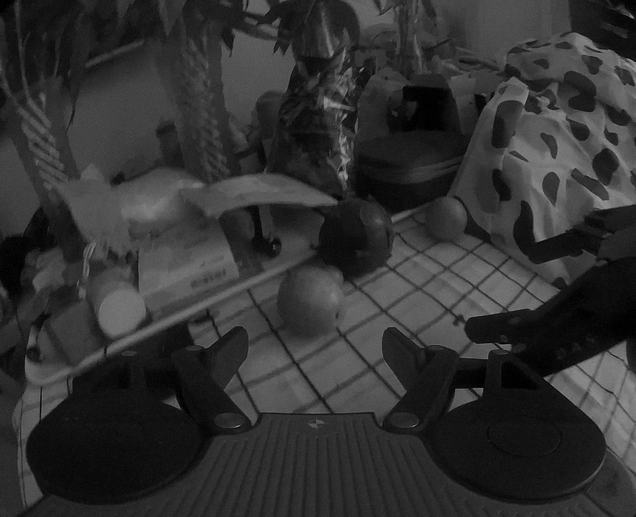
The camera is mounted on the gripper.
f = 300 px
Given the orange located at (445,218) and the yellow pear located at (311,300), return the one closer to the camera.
The yellow pear.
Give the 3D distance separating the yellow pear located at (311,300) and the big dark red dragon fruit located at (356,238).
Approximately 3.0 inches.
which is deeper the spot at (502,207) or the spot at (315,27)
the spot at (315,27)
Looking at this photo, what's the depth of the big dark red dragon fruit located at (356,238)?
It's about 10.5 inches away.
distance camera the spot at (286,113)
Approximately 14.6 inches.
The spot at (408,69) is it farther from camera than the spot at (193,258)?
yes
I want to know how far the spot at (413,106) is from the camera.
About 18.7 inches from the camera.
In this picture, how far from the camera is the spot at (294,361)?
9.2 inches from the camera.
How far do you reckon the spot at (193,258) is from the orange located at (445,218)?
Around 11.2 inches.
